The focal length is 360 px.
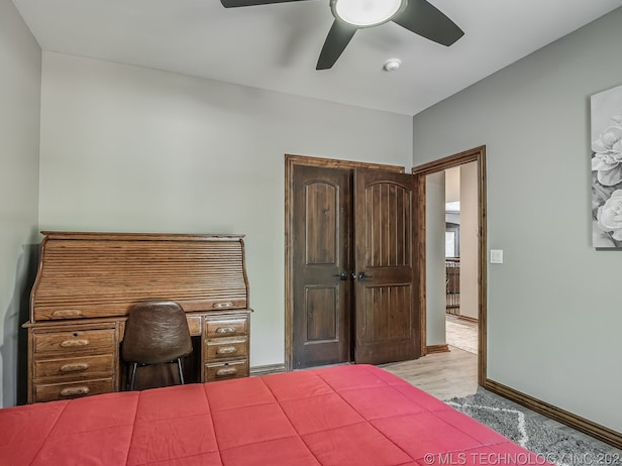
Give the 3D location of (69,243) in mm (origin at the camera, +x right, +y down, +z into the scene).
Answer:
(-1637, 72, 2435)

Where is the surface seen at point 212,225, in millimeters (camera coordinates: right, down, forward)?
(-884, -68, 3238)

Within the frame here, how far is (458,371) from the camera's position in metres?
3.58

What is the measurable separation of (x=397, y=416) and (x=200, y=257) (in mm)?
1883

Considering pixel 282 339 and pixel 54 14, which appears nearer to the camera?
pixel 54 14

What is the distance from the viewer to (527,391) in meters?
2.81

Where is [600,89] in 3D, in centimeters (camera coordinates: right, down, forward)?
(187, -93, 235)

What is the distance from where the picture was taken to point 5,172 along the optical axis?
2158 mm

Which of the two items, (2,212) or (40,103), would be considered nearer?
(2,212)

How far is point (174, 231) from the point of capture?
10.2ft

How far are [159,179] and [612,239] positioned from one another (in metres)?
3.31

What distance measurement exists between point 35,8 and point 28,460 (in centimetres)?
262

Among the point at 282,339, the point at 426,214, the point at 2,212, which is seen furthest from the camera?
the point at 426,214

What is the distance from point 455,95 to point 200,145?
2.50 meters

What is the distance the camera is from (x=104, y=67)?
2943 millimetres

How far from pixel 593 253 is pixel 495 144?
1.19 m

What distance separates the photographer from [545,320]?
8.83ft

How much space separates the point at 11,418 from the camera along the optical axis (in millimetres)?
1302

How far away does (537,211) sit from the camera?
109 inches

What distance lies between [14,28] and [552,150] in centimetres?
371

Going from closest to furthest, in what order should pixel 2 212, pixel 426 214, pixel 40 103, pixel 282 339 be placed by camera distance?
pixel 2 212
pixel 40 103
pixel 282 339
pixel 426 214

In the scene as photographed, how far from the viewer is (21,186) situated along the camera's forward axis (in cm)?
241

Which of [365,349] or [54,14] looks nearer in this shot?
[54,14]
